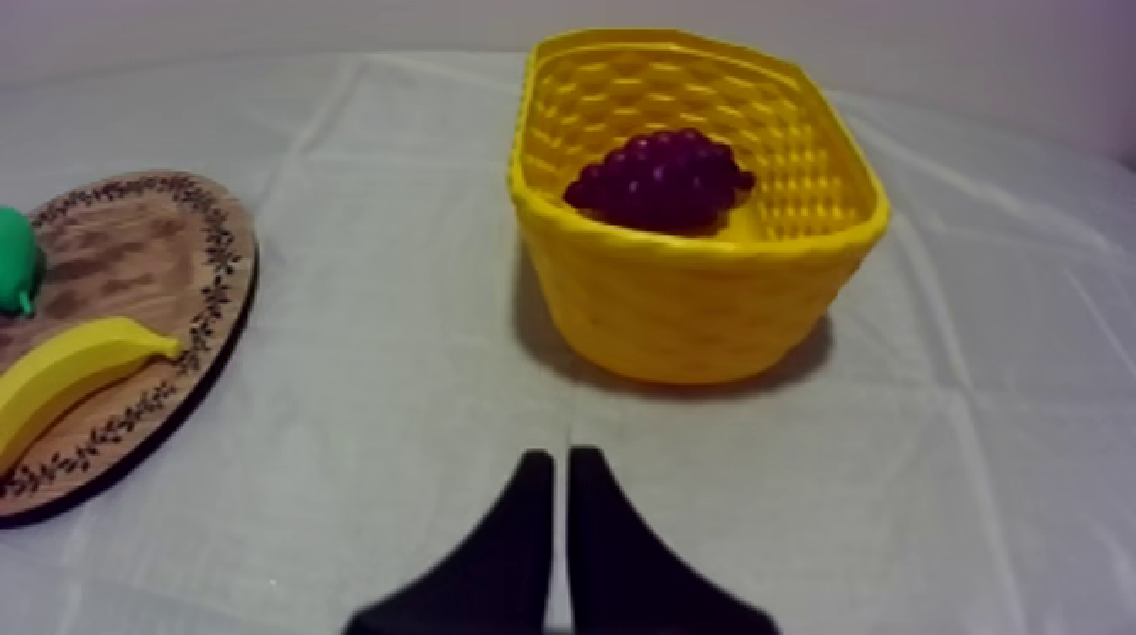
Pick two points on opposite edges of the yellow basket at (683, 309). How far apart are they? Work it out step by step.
Physical size ≈ 15.6 cm
Edge pixels: (508, 177), (871, 245)
Size in pixels = √((871 − 508)² + (245 − 177)²) = 369 px
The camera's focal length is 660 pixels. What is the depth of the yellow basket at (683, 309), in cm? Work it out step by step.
Depth = focal length × physical size / size in pixels = 660 × 15.6 / 369 = 27.9 cm
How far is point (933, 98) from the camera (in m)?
0.598
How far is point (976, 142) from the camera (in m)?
0.561
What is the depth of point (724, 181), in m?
0.392
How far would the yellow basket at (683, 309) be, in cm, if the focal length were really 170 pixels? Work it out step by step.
Depth = focal length × physical size / size in pixels = 170 × 15.6 / 369 = 7.2 cm
